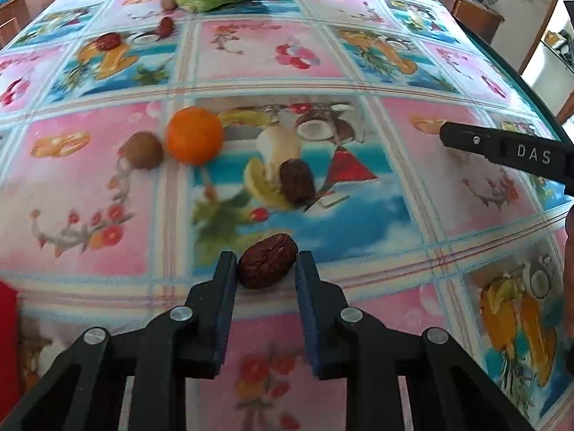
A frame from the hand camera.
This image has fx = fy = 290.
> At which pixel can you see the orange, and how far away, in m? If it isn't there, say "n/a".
(194, 135), 0.143 m
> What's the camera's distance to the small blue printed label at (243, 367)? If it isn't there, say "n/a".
n/a
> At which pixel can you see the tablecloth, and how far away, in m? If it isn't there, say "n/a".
(268, 67), 0.220 m
